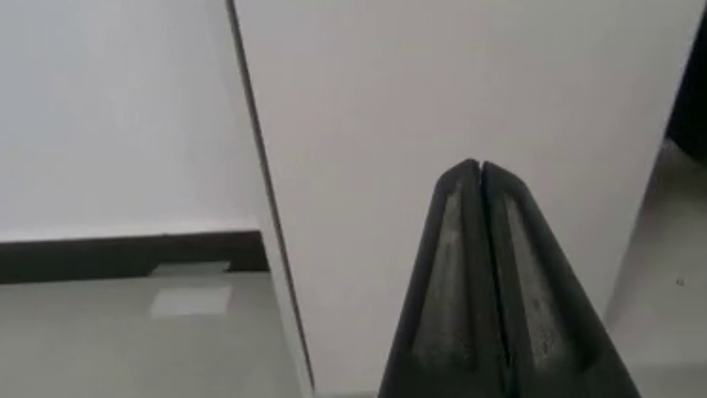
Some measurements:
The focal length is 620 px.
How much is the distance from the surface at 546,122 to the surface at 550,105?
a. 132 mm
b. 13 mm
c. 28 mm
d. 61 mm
b. 13 mm
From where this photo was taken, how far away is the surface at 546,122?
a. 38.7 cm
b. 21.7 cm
a. 38.7 cm
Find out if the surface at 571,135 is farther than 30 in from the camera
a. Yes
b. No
b. No
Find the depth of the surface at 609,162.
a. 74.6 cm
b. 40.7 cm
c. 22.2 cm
b. 40.7 cm
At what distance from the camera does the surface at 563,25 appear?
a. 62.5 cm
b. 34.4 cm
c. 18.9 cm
b. 34.4 cm
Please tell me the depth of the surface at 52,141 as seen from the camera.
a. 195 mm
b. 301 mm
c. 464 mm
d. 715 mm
d. 715 mm
